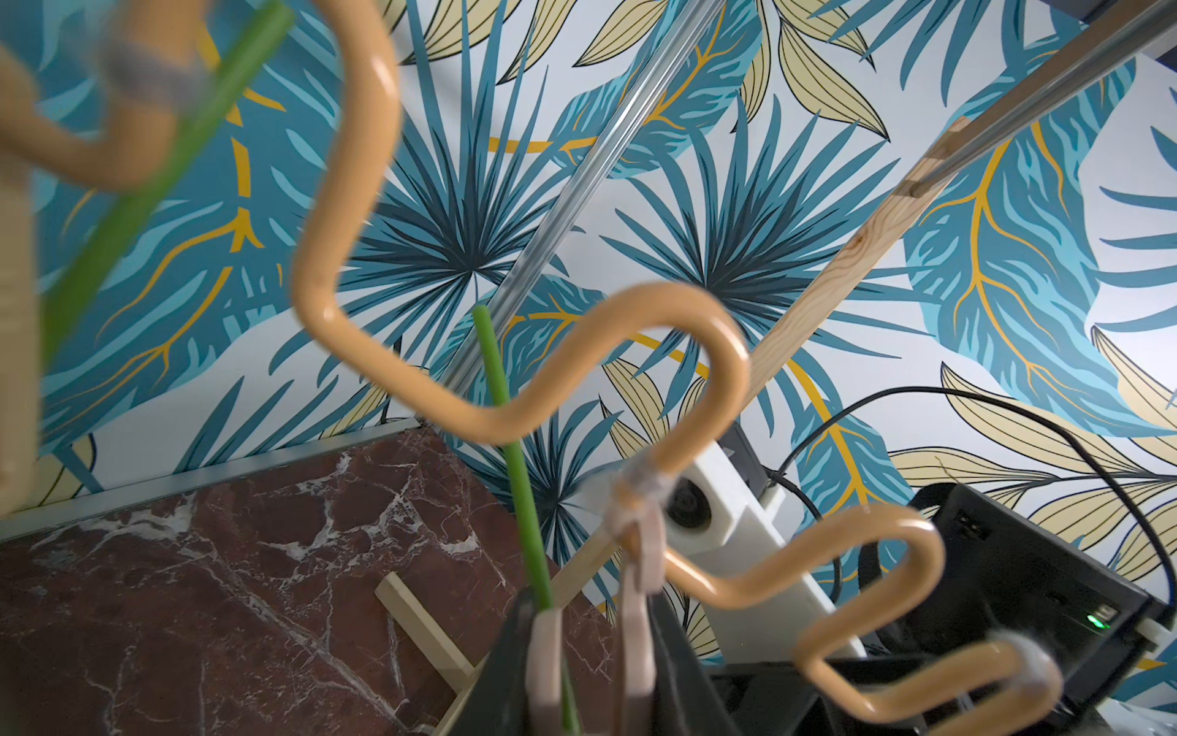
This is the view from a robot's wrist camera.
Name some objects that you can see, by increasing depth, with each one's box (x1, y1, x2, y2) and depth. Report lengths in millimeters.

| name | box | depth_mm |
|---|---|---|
| wooden stick | [745, 118, 967, 404] | 289 |
| wooden stick | [552, 525, 619, 608] | 359 |
| wooden stick | [375, 573, 474, 696] | 420 |
| metal rod | [441, 0, 725, 396] | 609 |

